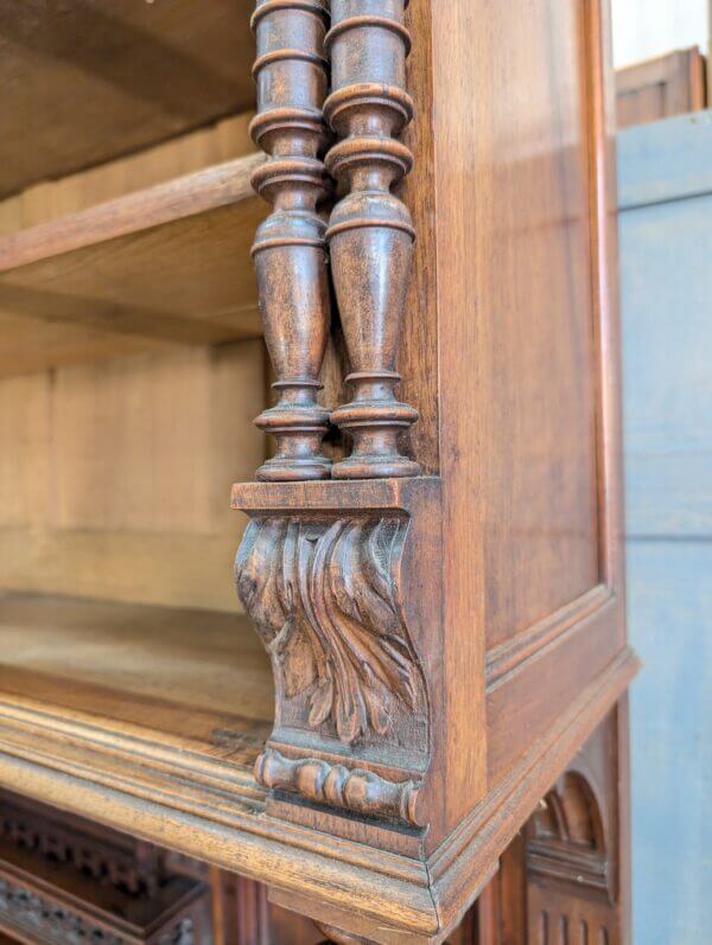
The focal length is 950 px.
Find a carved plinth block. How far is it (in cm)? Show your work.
Pixel: (344, 638)
Opposite edges: (332, 481), (361, 816)
Span in pixels = √((361 - 332)² + (816 - 481)²) = 336 px
Actual span ≈ 17.0 cm
Depth = focal length · actual span / span in pixels = 950 · 17.0 / 336 = 48.1 cm
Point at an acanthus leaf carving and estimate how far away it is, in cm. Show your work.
Pixel: (334, 618)
Opposite edges: (291, 518), (381, 736)
Span in pixels = √((381 - 291)² + (736 - 518)²) = 236 px
Actual span ≈ 12.0 cm
Depth = focal length · actual span / span in pixels = 950 · 12.0 / 236 = 48.3 cm
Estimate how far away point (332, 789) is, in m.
0.488
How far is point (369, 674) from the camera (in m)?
0.483
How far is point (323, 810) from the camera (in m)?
0.496
